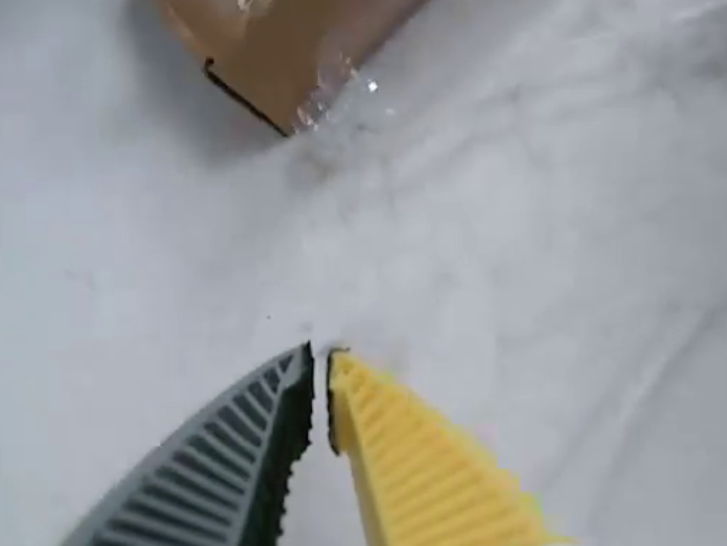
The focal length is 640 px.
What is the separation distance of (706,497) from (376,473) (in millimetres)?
105

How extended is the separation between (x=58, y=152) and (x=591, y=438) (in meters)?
0.26

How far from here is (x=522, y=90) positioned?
8.01 inches

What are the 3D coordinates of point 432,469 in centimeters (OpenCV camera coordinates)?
(1.1, 3.1, 10.3)

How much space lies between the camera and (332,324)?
0.21 metres

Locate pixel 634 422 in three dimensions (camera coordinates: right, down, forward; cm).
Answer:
(7.2, 4.0, 17.2)

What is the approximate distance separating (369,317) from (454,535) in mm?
120

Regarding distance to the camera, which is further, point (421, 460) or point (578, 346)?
point (578, 346)

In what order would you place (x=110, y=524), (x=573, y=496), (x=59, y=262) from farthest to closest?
(x=59, y=262)
(x=573, y=496)
(x=110, y=524)

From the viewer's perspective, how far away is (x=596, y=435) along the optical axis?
0.571ft

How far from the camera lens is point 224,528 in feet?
0.28

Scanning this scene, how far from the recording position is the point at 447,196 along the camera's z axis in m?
0.21

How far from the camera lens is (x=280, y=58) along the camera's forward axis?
21.2cm

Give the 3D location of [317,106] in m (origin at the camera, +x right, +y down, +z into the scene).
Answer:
(-0.017, -0.062, 0.235)

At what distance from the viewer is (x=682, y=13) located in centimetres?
19.0

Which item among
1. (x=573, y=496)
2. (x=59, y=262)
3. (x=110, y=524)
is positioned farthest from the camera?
(x=59, y=262)

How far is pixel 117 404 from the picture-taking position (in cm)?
25.3

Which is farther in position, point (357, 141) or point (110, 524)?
point (357, 141)

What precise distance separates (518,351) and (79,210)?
0.20m

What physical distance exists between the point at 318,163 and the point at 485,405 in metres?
0.11

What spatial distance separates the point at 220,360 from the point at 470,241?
0.340ft

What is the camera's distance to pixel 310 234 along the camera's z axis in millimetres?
234

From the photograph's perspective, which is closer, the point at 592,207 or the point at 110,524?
the point at 110,524
